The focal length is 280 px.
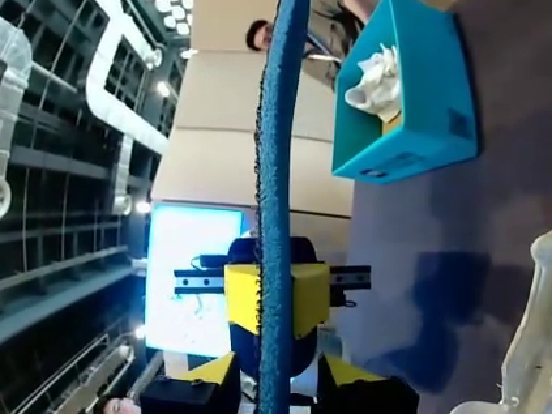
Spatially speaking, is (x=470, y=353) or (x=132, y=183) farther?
(x=132, y=183)

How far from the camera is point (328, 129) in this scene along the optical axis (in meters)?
2.222

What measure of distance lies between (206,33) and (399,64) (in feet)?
7.438

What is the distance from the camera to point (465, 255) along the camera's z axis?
34.2 cm

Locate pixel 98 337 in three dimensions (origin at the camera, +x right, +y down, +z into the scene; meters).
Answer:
(-3.904, 2.633, 4.545)

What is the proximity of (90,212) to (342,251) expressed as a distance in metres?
5.154

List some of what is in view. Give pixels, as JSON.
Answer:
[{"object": "insole", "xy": [269, 196]}]

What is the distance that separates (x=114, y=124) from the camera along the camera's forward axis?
13.523ft

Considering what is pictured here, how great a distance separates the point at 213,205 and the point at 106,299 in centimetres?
482.6

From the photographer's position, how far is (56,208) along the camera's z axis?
3.817m

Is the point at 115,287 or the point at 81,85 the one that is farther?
the point at 115,287

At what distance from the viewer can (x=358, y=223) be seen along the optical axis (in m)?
0.840

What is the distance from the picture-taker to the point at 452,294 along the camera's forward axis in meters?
0.353

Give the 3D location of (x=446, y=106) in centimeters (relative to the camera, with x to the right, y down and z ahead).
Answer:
(24.5, -15.9, 32.9)

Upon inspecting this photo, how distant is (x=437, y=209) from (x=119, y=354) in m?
6.744

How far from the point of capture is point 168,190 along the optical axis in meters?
1.921

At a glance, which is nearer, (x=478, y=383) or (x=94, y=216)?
(x=478, y=383)

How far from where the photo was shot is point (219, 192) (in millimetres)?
1958
